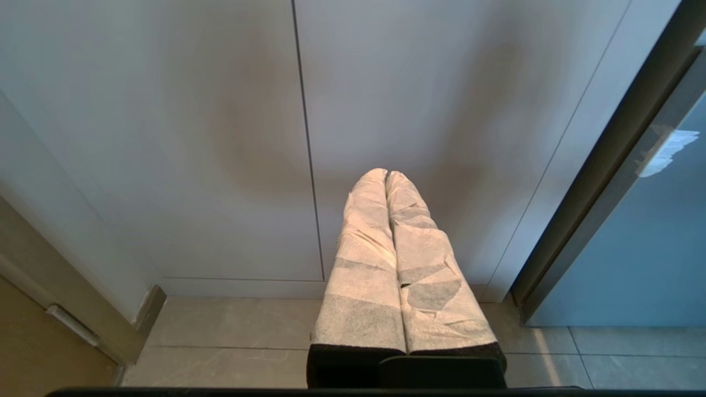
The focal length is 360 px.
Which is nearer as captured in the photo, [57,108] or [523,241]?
[57,108]

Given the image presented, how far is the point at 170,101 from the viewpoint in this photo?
23.40 inches

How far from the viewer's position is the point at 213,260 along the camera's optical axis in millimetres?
941

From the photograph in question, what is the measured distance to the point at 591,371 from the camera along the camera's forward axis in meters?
0.94

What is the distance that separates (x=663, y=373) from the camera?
0.94 m

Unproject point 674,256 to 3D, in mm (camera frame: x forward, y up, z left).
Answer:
(758, -116, -678)

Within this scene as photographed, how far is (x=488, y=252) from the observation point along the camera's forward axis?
901mm

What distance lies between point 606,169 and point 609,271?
10.90 inches

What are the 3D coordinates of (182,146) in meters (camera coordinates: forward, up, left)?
(0.665, 0.101, 0.316)

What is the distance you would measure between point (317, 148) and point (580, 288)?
0.71 m

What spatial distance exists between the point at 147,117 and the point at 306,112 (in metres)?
0.27

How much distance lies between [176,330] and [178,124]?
25.91 inches

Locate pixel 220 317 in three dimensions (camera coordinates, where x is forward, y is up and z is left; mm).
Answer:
(1041, -336, 383)

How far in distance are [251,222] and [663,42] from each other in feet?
2.66

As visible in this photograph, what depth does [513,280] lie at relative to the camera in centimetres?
99.1

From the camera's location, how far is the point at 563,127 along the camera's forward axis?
2.075ft

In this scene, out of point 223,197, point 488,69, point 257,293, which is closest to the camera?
point 488,69

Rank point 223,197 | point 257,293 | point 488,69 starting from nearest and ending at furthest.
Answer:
point 488,69 < point 223,197 < point 257,293

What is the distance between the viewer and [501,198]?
0.76m

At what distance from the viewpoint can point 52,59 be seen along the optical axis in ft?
1.77

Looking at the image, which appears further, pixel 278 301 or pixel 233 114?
pixel 278 301

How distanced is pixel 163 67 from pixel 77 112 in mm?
191
